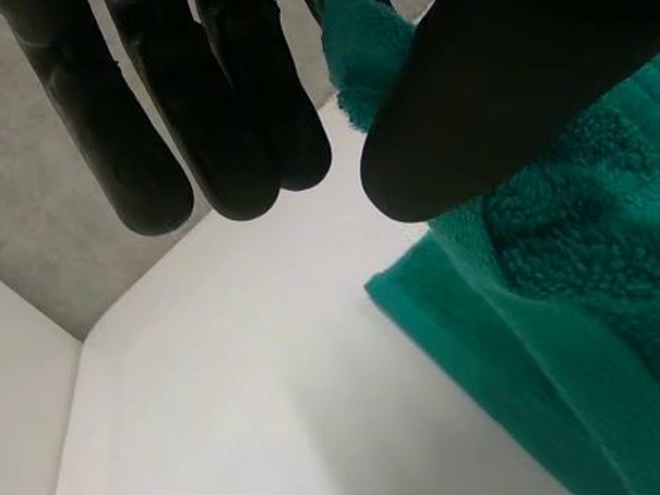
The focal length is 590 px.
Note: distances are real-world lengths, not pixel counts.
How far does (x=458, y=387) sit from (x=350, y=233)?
0.183 m

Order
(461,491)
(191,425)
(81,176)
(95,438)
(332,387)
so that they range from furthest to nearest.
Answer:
(81,176) → (95,438) → (191,425) → (332,387) → (461,491)

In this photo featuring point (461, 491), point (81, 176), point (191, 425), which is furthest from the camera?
point (81, 176)

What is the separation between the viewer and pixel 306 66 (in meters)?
0.680

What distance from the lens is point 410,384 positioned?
273mm

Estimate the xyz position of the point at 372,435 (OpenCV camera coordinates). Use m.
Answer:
(0.019, 0.084, 0.268)

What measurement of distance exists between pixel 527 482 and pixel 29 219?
605 millimetres

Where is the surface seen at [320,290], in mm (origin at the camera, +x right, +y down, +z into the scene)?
(-7, 28, 388)

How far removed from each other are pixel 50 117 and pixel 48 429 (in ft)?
1.059

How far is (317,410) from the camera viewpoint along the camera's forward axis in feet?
1.003

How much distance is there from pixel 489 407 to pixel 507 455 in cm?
2.2

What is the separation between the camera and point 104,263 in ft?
2.243

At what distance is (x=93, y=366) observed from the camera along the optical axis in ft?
1.939

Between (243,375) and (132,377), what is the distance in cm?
17.0

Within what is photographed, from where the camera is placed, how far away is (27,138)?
61.5cm

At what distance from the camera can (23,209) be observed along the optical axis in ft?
2.092

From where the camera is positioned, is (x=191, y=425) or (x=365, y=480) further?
(x=191, y=425)

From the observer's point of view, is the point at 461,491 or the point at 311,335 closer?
the point at 461,491

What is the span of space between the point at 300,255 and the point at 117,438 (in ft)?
0.637

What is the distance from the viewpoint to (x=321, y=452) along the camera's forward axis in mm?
281

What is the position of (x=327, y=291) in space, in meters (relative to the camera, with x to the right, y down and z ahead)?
(-0.002, 0.028, 0.380)

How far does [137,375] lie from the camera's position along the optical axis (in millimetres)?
496

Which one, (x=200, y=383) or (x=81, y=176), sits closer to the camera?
(x=200, y=383)
